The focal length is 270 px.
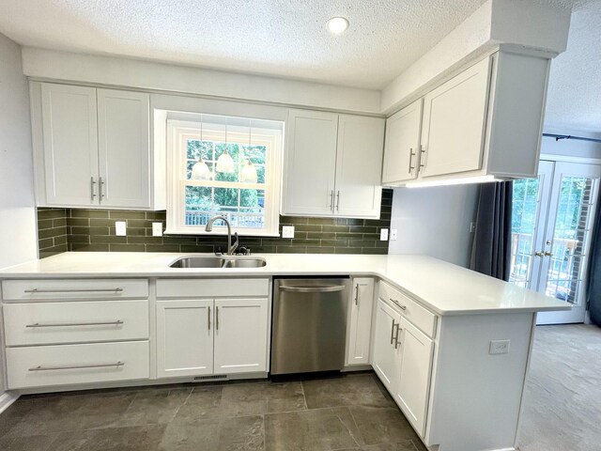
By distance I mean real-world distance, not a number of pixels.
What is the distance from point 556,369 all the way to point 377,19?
10.7ft

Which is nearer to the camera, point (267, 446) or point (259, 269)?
point (267, 446)

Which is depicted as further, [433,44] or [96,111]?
[96,111]

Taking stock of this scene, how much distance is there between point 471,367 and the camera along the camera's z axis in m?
1.48

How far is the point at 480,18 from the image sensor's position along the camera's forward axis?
1364 millimetres

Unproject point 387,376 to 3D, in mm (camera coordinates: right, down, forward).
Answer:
(623, 1081, 1948)

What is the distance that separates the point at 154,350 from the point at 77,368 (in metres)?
0.49

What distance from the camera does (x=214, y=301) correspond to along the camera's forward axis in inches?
77.5

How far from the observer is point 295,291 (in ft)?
6.70

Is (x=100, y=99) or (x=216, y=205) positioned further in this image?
(x=216, y=205)

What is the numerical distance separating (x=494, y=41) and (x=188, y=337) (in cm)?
253

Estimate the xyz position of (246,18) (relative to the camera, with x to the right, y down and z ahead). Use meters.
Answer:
(-0.30, -1.15, 1.52)

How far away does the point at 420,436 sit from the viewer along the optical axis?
1576 mm

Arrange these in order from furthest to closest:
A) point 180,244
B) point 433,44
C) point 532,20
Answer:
1. point 180,244
2. point 433,44
3. point 532,20

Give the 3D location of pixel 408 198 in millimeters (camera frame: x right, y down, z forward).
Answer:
(1101, -272, 2758)

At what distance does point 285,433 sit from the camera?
1.66m

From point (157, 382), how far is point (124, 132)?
191cm

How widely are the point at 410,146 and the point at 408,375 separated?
5.21 feet

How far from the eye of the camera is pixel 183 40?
176 centimetres

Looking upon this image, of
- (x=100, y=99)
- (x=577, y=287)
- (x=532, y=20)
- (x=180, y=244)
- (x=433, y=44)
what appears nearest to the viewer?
(x=532, y=20)

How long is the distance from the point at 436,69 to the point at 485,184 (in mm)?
1614

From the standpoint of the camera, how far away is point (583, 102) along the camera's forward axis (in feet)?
8.10

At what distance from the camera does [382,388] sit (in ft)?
6.96
